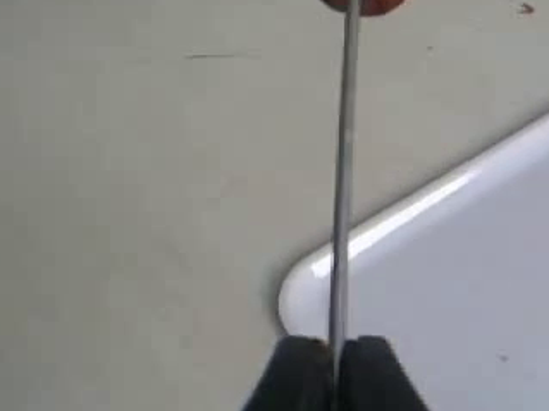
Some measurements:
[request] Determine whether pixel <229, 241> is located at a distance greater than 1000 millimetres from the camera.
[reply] No
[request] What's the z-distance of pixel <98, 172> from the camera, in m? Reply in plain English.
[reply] Relative to the camera, pixel <98, 172> sits at a depth of 0.554 metres.
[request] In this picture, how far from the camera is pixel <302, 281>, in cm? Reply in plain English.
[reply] The distance from the camera to pixel <302, 281> is 43.0 centimetres.
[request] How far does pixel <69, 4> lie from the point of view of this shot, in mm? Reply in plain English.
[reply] From the viewpoint of this photo, pixel <69, 4> is 726 millimetres away.
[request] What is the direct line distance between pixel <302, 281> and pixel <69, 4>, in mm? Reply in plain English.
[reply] A string stretched from pixel <302, 281> to pixel <69, 4> would measure 408 millimetres.
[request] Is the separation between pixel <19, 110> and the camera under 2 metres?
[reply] Yes
